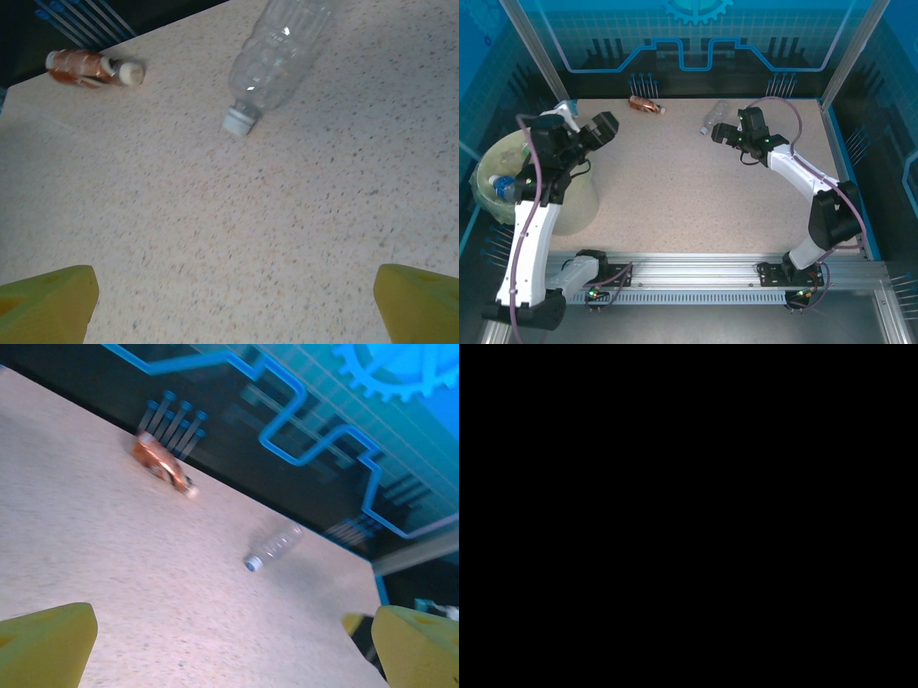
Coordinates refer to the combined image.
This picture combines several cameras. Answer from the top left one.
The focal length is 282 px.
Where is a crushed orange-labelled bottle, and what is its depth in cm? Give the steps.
Pixel: (89, 68)
Endpoints: (91, 88), (97, 53)
Span in the image = √((97 − 91)² + (88 − 53)²) = 36 px
Real span ≈ 5.1 cm
Distance = focal length × real span ÷ span in the image = 282 × 5.1 ÷ 36 = 39.9 cm
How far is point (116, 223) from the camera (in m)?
0.36
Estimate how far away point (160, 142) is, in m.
0.37
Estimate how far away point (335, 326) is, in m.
0.23
